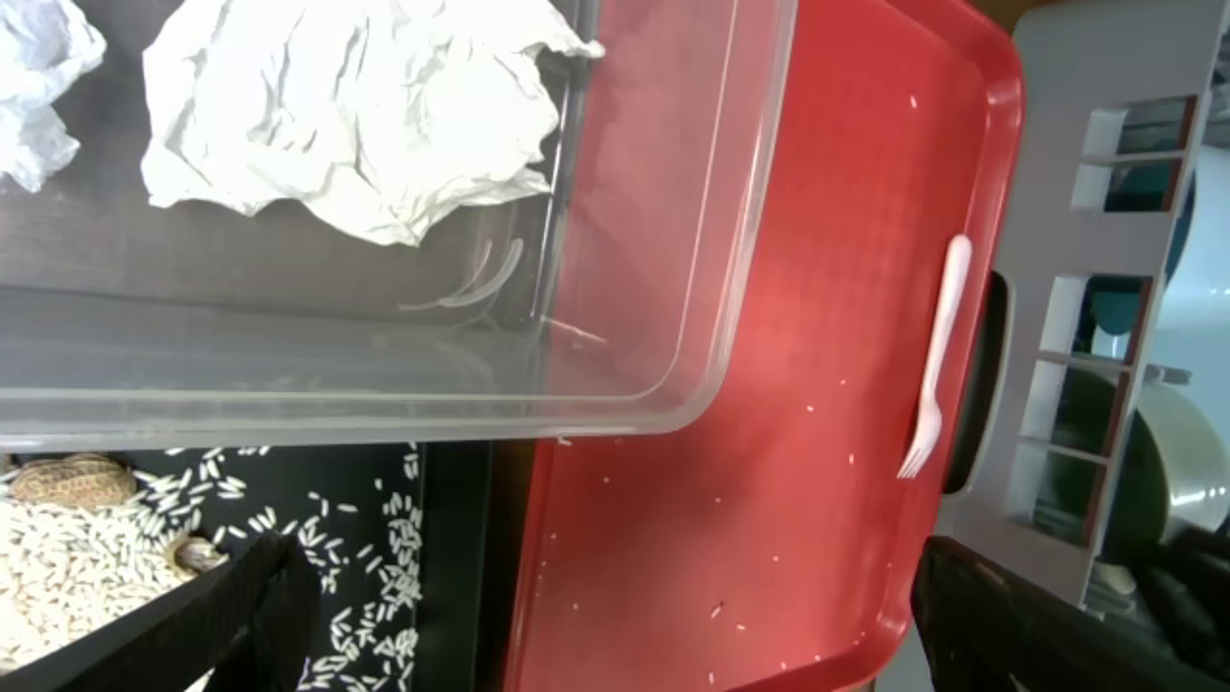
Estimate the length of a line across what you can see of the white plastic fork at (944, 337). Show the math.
Actual size ≈ 15.3 cm
Endpoints: (914, 475), (966, 238)
Apparent size = √((966 - 914)² + (475 - 238)²) = 243 px
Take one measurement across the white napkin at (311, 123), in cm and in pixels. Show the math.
Actual size ≈ 11.8 cm
Endpoints: (152, 123), (558, 123)
Apparent size = 558 - 152 = 406 px
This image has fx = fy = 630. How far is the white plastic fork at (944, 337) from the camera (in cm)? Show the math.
Depth = focal length × actual size / apparent size = 630 × 15.3 / 243 = 39.7 cm
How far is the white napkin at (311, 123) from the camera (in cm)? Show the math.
Depth = focal length × actual size / apparent size = 630 × 11.8 / 406 = 18.3 cm
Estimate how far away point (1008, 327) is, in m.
0.386
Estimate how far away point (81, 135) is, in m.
0.165
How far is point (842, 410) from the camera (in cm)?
35.9
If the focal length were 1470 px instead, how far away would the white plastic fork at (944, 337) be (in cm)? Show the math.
Depth = focal length × actual size / apparent size = 1470 × 15.3 / 243 = 92.6 cm
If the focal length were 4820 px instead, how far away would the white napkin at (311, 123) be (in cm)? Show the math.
Depth = focal length × actual size / apparent size = 4820 × 11.8 / 406 = 140.1 cm
